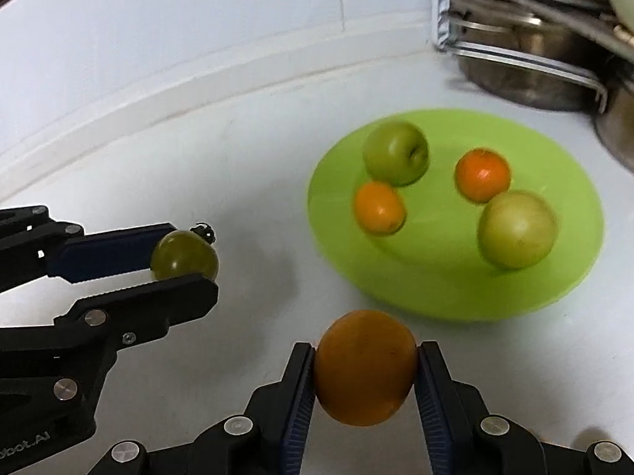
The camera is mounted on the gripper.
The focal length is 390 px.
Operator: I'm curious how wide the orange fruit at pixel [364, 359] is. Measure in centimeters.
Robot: 2.9 centimeters
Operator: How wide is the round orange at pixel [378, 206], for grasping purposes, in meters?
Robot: 0.035 meters
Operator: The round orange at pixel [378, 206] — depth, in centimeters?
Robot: 25.1 centimeters
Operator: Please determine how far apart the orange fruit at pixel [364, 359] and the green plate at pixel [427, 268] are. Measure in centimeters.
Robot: 14.9 centimeters
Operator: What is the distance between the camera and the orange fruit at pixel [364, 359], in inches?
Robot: 4.0 inches
